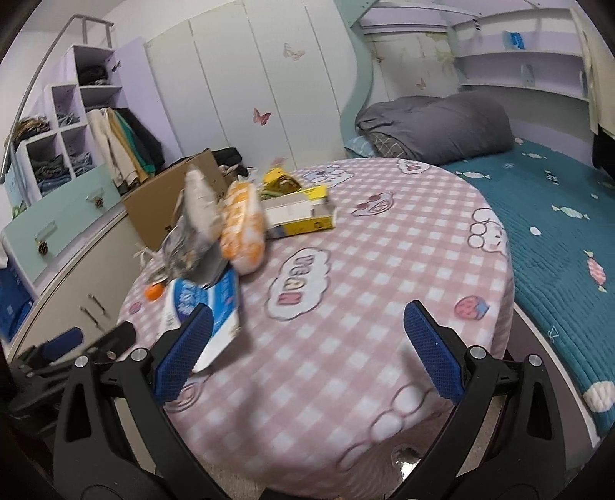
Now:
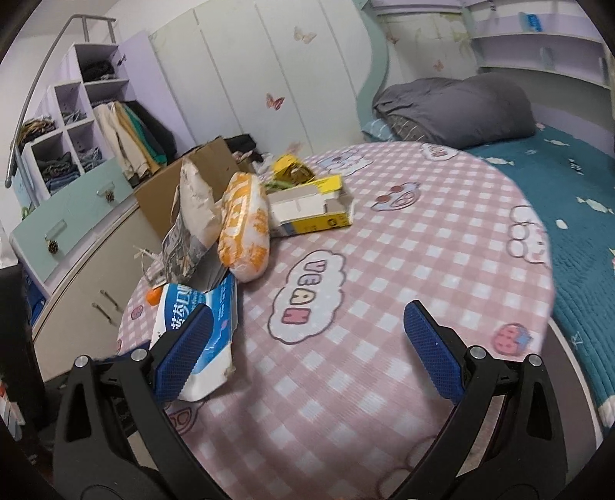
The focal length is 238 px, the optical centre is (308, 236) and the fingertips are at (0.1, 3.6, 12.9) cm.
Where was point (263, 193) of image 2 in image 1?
[258, 199]
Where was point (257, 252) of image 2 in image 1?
[255, 247]
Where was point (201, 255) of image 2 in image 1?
[206, 249]
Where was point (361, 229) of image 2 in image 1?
[343, 231]
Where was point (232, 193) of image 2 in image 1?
[232, 198]
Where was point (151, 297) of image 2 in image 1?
[151, 293]
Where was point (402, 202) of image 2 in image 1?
[378, 208]
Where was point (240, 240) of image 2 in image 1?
[241, 237]
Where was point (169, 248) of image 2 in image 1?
[171, 246]
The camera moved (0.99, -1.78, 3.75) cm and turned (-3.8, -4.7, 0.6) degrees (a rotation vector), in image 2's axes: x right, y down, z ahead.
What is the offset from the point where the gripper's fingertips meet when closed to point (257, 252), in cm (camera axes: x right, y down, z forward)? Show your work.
Same point in image 1: (255, 247)
Lens distortion: too large to triangulate
Estimated depth: about 20.1 cm
Right of the camera = (x - centre x) * depth / focal length = (257 - 308) * 20.1 / 238 = -4.3 cm
Down from the camera = (y - centre y) * depth / focal length = (252 - 236) * 20.1 / 238 = 1.4 cm
From the fingertips = (right, down, depth) - fingertips = (-4.3, 1.4, 20.1) - (0.1, 3.6, 12.9) = (-4.4, -2.2, 7.2) cm
If I closed now, would that point be between the fingertips? no
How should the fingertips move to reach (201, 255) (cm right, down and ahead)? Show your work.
Same point in image 1: (206, 249)
Lens distortion: small
Corrected for the turn = (206, 249) rotated by (3.8, 4.7, -0.6) degrees = (229, 234)
Disparity in x = 229 - 201 = 28 px
Pixels from centre = 229 - 308 = -79 px
Depth = (focal length * move right - pixels from centre * move ahead) / disparity = (238 * 0.99 - (-79) * 3.75) / 28 = (235.62 - (-296.25)) / 28 = 531.87 / 28 = 19.0 cm
Right of the camera: about -9.2 cm
Down from the camera: about 1.6 cm
From the fingertips = (right, down, depth) - fingertips = (-9.2, 1.6, 19.0) - (0.1, 3.6, 12.9) = (-9.3, -2.0, 6.1) cm
If I closed now, would that point be between the fingertips? no
